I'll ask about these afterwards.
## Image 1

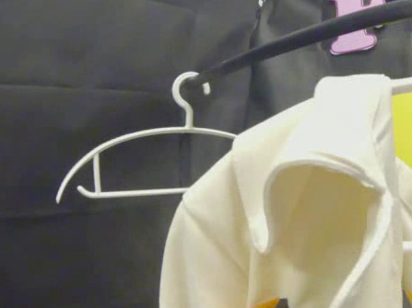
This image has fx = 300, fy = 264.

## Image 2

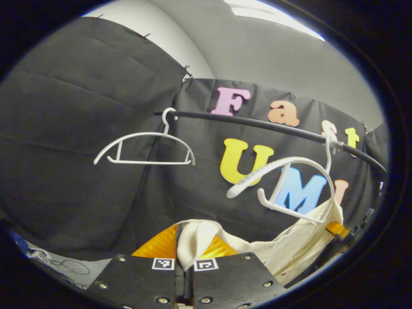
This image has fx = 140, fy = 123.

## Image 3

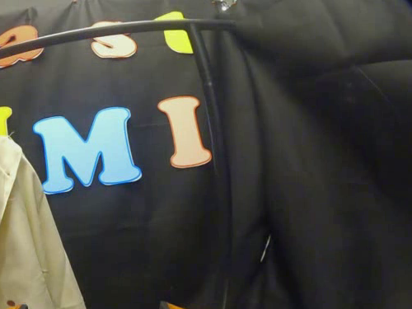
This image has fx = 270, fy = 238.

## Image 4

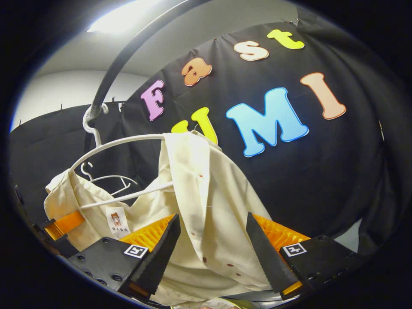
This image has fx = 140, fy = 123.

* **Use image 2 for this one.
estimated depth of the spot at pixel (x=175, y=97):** 117.1 centimetres
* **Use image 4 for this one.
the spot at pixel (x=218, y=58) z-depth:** 64.5 centimetres
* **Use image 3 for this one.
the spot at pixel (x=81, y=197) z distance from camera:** 79.0 centimetres
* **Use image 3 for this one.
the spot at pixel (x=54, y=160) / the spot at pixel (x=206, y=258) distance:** 72.5 centimetres
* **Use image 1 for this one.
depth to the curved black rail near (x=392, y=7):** 17.5 centimetres
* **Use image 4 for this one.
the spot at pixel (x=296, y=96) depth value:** 50.2 centimetres
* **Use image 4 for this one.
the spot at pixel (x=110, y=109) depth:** 110.0 centimetres
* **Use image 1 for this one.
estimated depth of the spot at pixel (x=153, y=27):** 102.6 centimetres
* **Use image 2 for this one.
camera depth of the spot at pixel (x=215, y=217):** 78.1 centimetres
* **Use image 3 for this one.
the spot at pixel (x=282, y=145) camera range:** 92.7 centimetres
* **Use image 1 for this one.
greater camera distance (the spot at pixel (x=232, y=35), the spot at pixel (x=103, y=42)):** the spot at pixel (x=232, y=35)
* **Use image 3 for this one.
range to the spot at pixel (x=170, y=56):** 100.4 centimetres
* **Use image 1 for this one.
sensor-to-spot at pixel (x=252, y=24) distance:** 122.0 centimetres
